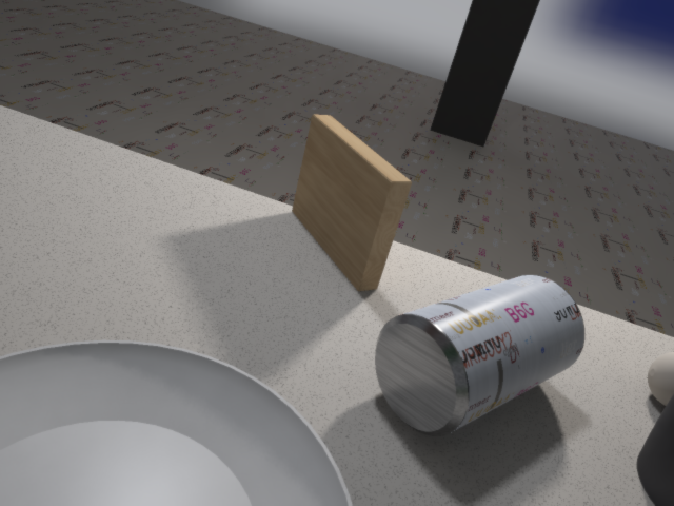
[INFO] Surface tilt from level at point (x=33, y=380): 26°
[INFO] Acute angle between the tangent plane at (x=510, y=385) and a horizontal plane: 78°
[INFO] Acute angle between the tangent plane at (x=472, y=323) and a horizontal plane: 8°
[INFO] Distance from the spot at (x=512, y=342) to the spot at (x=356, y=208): 15.5 cm
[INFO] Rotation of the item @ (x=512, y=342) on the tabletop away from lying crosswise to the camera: 37°
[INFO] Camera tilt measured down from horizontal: 30°
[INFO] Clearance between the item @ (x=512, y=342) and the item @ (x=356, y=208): 6.9 cm
